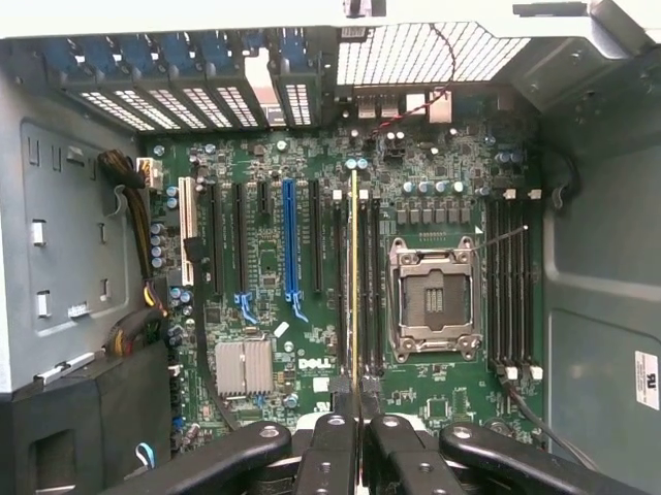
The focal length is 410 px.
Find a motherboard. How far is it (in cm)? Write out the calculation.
Location: (446, 216)
Edge pixels: (170, 297), (541, 269)
Size in pixels = √((541 − 170)² + (297 − 269)²) = 372 px
Physical size ≈ 30.6 cm
Depth = focal length × physical size / size in pixels = 410 × 30.6 / 372 = 33.7 cm
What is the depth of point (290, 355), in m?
0.338
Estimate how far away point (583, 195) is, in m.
0.290
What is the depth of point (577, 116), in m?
0.282
